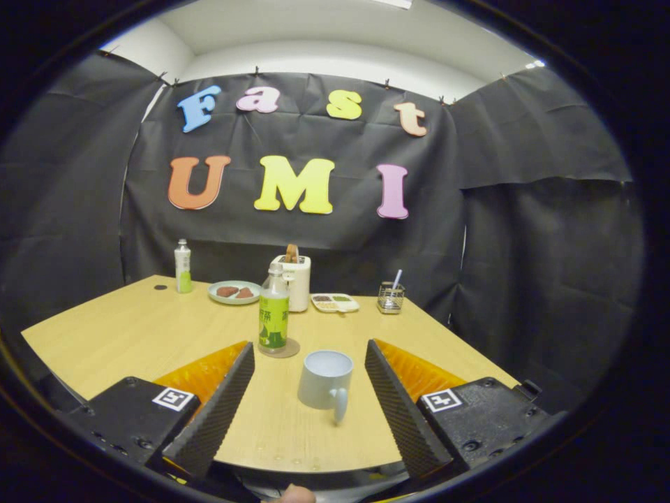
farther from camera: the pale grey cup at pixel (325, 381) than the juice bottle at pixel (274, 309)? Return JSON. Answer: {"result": false}
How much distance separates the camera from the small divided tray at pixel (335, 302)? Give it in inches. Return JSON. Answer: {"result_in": 29.2}
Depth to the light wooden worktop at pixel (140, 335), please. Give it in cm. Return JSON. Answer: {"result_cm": 31.6}
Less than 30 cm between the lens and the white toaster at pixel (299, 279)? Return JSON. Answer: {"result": false}
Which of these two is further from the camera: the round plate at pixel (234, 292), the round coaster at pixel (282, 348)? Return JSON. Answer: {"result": "round plate"}
